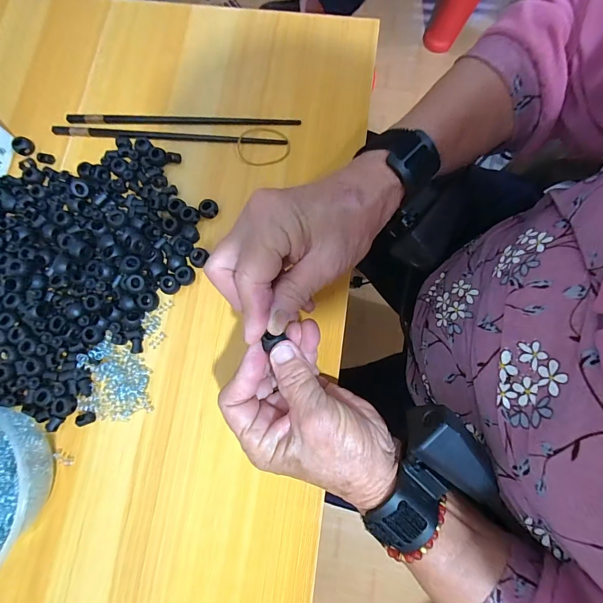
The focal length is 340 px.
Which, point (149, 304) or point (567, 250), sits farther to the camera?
point (149, 304)

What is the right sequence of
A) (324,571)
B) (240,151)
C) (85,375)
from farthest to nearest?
(324,571), (240,151), (85,375)

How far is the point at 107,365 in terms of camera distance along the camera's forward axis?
0.291 metres

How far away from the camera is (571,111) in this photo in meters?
0.246

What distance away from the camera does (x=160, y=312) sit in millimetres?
304

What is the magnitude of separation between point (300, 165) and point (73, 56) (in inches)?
11.08

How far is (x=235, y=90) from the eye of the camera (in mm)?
345

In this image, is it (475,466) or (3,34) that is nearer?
(475,466)

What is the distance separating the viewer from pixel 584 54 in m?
0.223

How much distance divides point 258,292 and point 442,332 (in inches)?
7.88

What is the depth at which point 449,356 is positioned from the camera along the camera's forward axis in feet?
1.014

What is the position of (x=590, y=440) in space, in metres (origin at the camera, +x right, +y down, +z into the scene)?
(0.157, 0.075, 0.183)

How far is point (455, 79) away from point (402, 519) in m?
0.302

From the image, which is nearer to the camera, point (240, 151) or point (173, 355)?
point (173, 355)

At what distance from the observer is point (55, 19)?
14.75 inches

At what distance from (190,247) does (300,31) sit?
27.4 cm

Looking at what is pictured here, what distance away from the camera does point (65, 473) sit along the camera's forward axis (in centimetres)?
28.2

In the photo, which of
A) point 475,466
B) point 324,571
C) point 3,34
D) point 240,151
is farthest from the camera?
point 324,571

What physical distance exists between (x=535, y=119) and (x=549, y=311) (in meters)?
0.149

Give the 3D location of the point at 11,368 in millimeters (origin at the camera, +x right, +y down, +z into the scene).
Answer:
(-249, 58, 289)

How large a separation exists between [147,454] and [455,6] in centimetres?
117.9

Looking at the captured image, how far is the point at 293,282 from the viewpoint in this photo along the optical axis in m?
0.219

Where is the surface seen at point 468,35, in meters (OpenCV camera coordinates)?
(0.513, -0.818, 1.034)
